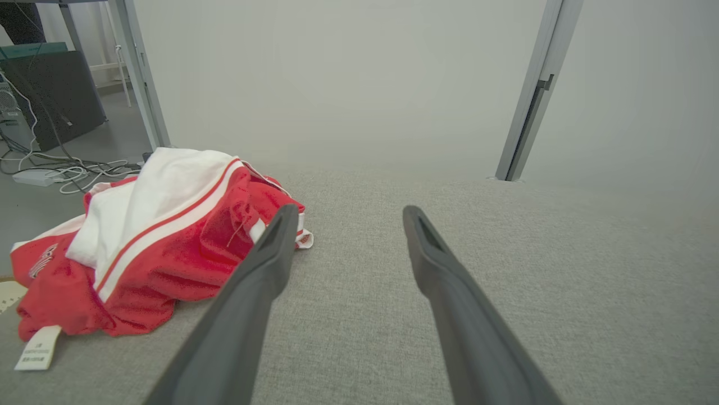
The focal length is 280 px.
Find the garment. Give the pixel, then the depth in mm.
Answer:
(151,247), 190 mm

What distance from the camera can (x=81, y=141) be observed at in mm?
1441

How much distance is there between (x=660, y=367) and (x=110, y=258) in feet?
1.301

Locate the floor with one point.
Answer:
(33, 217)

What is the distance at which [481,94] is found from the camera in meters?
0.645

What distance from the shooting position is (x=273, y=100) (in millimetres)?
742

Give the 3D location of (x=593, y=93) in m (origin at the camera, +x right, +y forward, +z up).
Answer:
(0.528, 0.600, 0.227)

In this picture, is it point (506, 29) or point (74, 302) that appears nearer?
point (74, 302)

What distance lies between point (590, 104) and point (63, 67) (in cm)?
211.7

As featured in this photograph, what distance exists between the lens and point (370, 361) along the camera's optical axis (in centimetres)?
18.7

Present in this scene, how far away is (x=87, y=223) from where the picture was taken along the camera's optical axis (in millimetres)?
213

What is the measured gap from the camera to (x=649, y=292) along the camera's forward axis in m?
0.234

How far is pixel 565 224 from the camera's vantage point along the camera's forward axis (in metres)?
0.323

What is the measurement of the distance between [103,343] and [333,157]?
2.102ft

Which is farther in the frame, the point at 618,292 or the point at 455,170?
the point at 455,170

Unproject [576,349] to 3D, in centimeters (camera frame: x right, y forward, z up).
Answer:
(15.8, 19.3, -11.2)

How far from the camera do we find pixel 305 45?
66.2cm

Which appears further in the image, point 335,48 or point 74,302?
point 335,48

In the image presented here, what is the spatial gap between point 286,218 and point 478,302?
62 millimetres
